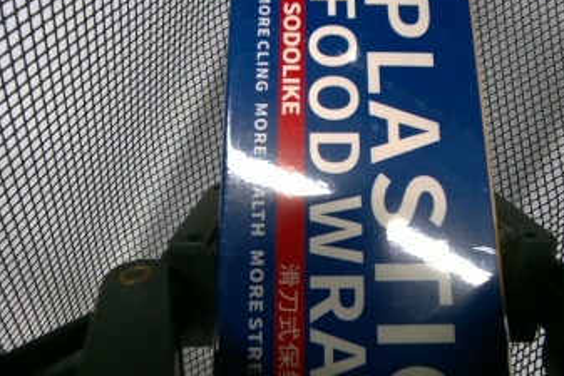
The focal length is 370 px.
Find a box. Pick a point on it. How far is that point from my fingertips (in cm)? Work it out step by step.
Where the fingertips would meet: pixel (342, 196), depth ~ 11.2 cm
Box: pixel (360, 294), depth ~ 6.8 cm
Forward = object depth - fingertip depth = 6.8 - 11.2 = -4.4 cm
Right of the fingertips ~ 0.0 cm
Down from the fingertips ~ 1.6 cm
Total distance = sqrt(forward**2 + right**2 + down**2) = sqrt((-4.4)**2 + 0.0**2 + 1.6**2) = 4.7 cm
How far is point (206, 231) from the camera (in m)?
0.08
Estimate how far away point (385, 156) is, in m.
0.07
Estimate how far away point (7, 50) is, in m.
0.19
